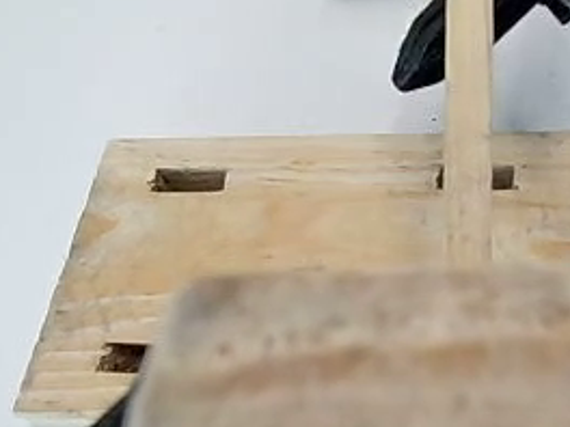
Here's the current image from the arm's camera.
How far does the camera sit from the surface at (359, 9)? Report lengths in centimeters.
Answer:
37.9
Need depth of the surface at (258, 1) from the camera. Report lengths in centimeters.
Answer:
40.6
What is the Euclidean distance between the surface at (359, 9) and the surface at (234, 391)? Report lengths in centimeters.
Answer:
34.7
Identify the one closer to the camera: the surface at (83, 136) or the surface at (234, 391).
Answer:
surface at (234, 391)
